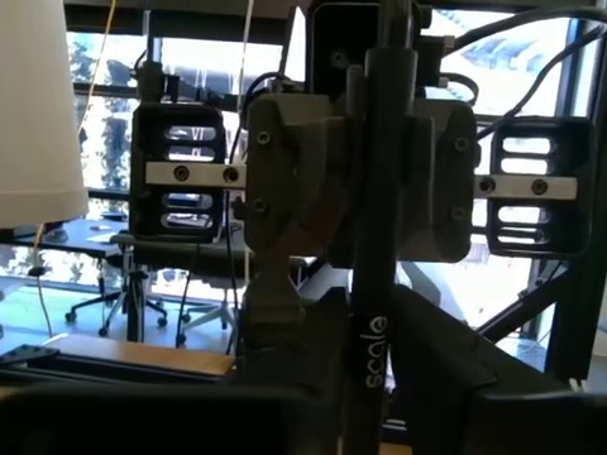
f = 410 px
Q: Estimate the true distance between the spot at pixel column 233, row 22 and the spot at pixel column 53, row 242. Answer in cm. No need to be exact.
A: 194cm
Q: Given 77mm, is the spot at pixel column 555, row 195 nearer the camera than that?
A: no
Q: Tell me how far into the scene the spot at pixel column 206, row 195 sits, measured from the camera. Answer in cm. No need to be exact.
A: 17cm
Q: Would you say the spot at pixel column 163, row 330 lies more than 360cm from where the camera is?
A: no
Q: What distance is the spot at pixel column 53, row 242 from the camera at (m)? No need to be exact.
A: 1.98m
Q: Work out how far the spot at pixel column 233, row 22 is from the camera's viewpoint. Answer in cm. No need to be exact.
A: 294cm
